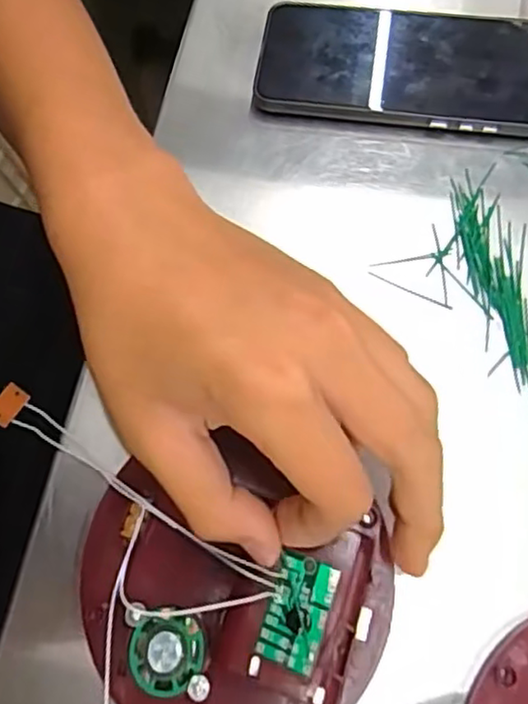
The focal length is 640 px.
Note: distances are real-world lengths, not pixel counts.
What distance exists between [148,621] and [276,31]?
30.2cm

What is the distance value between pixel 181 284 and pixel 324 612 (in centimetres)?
13.3

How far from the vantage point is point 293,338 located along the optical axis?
7.88 inches

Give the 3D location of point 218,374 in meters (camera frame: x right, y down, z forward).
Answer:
(-0.014, 0.005, 0.196)

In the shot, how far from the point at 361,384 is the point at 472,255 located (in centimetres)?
14.2

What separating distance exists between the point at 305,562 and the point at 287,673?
0.115 ft

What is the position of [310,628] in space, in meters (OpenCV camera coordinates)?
(0.017, 0.096, 0.256)

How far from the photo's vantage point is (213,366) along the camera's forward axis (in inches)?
7.73

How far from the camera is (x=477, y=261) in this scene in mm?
315

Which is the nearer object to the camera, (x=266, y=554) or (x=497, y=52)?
(x=266, y=554)

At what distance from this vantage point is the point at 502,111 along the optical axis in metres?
0.322

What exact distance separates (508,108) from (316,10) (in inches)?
4.99

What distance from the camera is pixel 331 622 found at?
25.7 centimetres

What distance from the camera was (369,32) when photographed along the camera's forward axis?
34.3 cm

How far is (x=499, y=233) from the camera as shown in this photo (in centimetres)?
31.7

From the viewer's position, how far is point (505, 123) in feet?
1.061

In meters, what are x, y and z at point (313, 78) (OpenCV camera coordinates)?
(0.028, -0.155, 0.337)

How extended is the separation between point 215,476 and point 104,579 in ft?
0.268

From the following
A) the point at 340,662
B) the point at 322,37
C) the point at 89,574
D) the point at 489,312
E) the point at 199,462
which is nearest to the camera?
the point at 199,462

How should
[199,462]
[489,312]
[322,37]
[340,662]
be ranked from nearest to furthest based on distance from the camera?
1. [199,462]
2. [340,662]
3. [489,312]
4. [322,37]

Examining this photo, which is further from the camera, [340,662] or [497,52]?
[497,52]

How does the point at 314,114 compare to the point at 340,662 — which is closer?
the point at 340,662

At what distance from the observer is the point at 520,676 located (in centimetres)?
26.6
